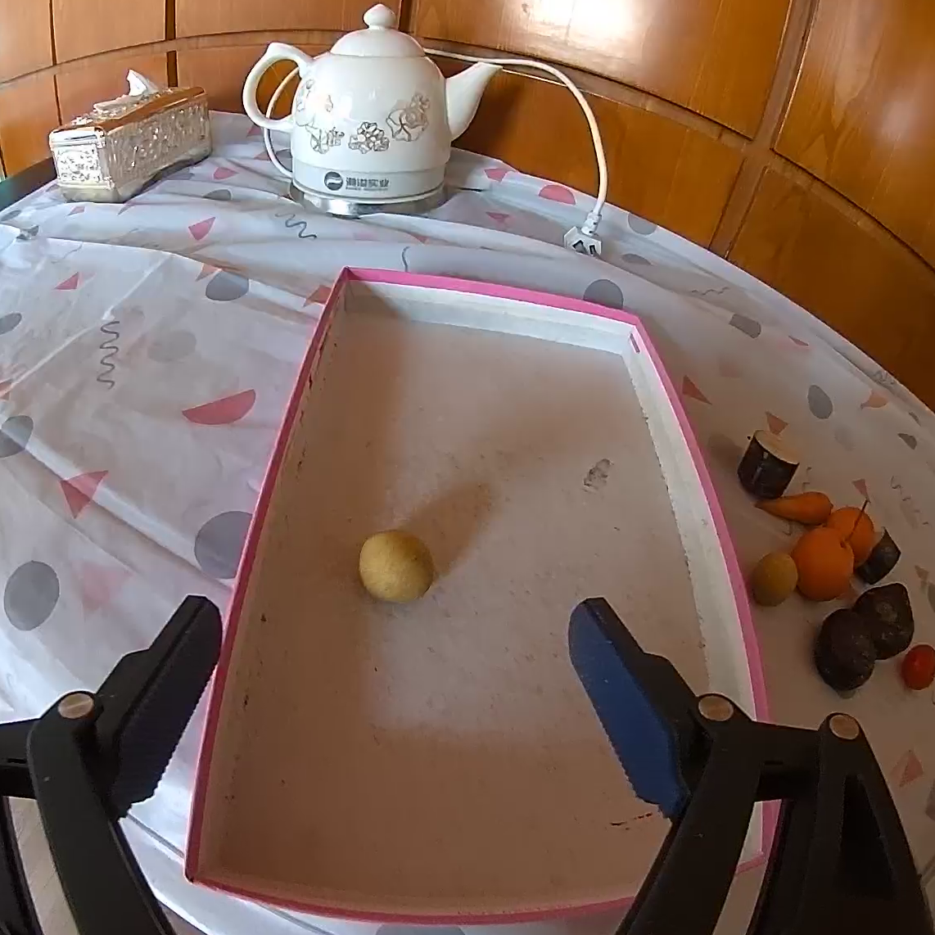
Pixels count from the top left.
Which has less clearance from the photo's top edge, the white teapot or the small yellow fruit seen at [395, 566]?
The white teapot
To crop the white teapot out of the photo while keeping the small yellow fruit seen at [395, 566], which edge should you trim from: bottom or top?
Top
